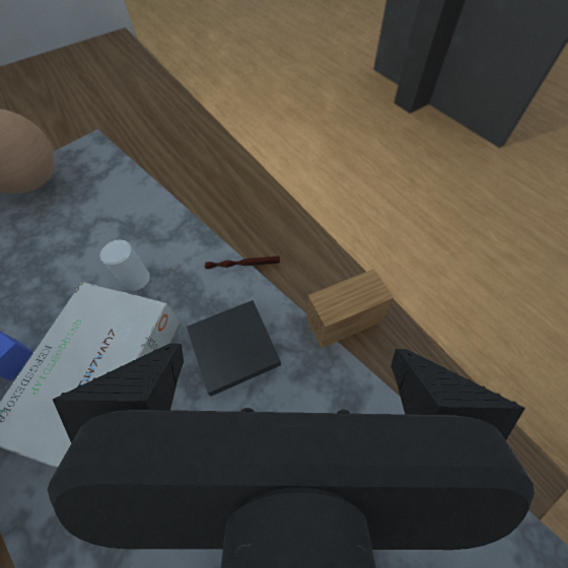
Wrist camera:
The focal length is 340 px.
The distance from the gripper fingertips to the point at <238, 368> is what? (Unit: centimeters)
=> ~7.3cm
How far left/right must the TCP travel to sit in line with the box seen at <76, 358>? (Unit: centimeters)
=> left 13.3cm
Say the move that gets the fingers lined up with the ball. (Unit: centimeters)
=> left 22.7cm; up 6.5cm
